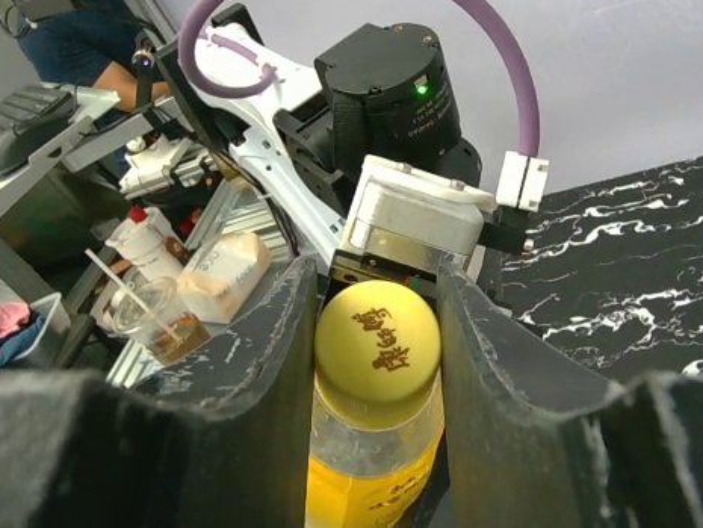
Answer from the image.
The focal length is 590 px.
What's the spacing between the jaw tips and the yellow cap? The yellow cap is located 0.9 inches from the end effector's fingertips.
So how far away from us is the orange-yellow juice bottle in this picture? Along the camera's viewing axis, the orange-yellow juice bottle is 4.9 inches out.
